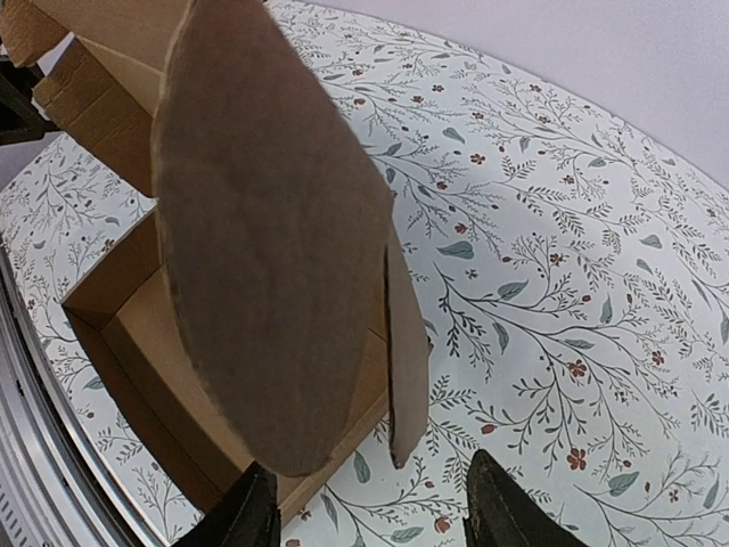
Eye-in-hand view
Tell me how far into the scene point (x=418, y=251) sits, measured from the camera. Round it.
35 centimeters.
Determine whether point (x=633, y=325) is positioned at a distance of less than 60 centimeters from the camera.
Yes
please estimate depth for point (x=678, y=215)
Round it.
It's roughly 36 centimeters from the lens.
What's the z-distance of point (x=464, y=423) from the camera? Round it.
Roughly 27 centimeters.
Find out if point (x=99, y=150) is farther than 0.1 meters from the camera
Yes
